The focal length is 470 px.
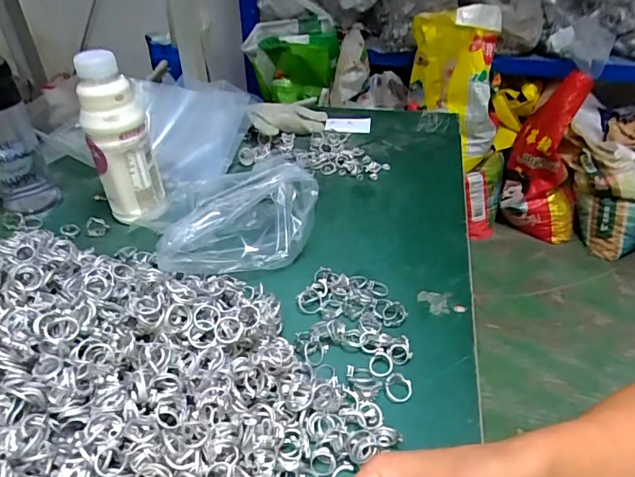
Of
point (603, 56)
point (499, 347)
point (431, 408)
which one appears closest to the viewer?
point (431, 408)

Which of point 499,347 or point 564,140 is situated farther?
point 564,140

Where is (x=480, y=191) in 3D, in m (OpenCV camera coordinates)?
(0.596, -0.171, 1.705)

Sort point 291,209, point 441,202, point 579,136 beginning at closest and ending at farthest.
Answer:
point 291,209 < point 441,202 < point 579,136

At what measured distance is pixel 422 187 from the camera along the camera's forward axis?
624mm

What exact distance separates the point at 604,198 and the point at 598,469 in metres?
1.599

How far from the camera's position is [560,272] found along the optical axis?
5.368 feet

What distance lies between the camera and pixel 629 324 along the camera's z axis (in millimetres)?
1414

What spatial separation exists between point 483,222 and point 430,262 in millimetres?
1364

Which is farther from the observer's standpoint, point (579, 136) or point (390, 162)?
point (579, 136)

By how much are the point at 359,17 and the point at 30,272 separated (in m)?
1.696

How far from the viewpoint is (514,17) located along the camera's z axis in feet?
4.962

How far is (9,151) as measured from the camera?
539 millimetres

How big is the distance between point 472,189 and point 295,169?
1366 mm

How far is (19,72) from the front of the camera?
0.829 meters

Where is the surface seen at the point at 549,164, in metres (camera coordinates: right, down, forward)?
(0.785, -0.251, 1.576)

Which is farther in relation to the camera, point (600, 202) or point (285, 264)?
point (600, 202)

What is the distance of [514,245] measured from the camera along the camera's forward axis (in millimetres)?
1748

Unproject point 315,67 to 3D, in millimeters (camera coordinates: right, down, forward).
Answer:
(-7, -655, 1778)

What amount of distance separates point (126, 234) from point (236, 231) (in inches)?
6.76

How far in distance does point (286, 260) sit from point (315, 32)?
1462 mm

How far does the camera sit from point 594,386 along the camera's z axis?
1221mm

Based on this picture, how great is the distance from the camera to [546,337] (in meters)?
1.387
